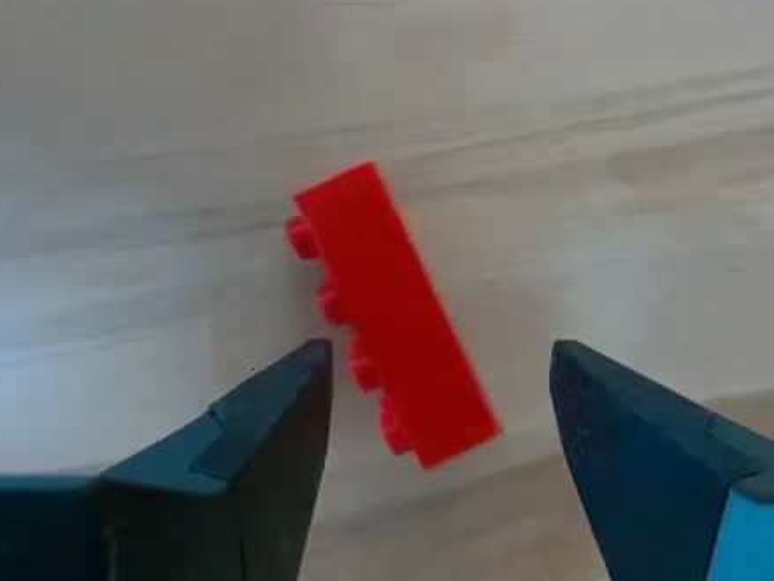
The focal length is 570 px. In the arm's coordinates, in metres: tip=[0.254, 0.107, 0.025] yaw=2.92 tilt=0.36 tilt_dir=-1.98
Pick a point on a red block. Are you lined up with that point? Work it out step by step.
Red block: pixel (394, 315)
Spot straight below the gripper: (439, 356)
Offset right in the image ≈ -0.010 m
Offset up in the image ≈ 0.009 m
Image right, in the arm's axes = (cos(yaw), sin(yaw)) = (cos(2.92), sin(2.92)) = (-0.976, 0.220)
Image up, in the arm's axes = (-sin(yaw), cos(yaw)) = (-0.220, -0.976)
Move = offset right × image right + offset up × image up = -0.010 × (-0.976, 0.220) + 0.009 × (-0.220, -0.976) = (0.008, -0.011) m
Goal = tip + move = (0.254, 0.107) + (0.008, -0.011) = (0.262, 0.096) m
Distance to move = √(0.008² + (-0.011)²) = 0.014 m
Lined up (within 0.02 m)? 0.014 < 0.02, so yes
